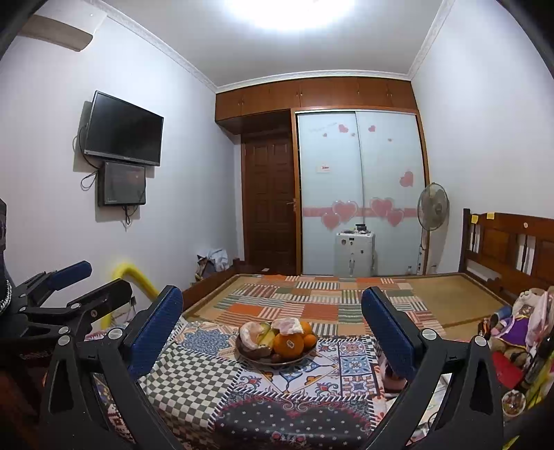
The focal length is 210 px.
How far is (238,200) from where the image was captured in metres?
3.166

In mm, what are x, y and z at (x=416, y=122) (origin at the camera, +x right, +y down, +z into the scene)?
(1704, -1250, 1827)

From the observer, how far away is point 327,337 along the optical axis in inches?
19.45

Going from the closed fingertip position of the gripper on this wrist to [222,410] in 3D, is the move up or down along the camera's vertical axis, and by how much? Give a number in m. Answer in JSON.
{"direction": "down", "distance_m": 0.269}

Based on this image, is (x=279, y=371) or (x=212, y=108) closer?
(x=279, y=371)

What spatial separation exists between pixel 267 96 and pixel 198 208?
1586mm

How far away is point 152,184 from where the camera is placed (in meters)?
1.535

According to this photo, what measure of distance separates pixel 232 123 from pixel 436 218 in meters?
2.632

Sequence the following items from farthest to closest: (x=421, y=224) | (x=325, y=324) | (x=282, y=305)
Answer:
(x=421, y=224)
(x=282, y=305)
(x=325, y=324)

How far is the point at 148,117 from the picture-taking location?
1300 mm

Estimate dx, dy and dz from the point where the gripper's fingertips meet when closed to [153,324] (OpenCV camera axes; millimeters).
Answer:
(-55, 8, -47)

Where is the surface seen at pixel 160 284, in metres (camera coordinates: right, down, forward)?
(-0.928, 0.457, 1.597)

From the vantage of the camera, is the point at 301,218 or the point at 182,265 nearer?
the point at 182,265

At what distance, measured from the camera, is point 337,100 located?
2.051 metres

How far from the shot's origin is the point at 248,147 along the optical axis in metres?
3.065

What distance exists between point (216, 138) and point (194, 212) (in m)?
1.108

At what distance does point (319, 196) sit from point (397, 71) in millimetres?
1944

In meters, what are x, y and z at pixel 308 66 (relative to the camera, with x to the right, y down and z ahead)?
(0.451, -1.915, 1.957)

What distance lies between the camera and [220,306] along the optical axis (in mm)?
1092

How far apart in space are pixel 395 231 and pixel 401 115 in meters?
1.357

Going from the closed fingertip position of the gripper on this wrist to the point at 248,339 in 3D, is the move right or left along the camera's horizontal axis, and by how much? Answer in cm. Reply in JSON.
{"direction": "left", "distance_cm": 4.7}

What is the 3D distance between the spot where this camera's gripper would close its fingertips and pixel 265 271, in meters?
2.926

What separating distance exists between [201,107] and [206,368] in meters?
2.570

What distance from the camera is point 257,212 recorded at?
3.109 meters

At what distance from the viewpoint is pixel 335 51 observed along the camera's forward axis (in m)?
1.583

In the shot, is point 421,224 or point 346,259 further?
point 346,259

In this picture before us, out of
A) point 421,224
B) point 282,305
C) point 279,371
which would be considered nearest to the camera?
point 279,371
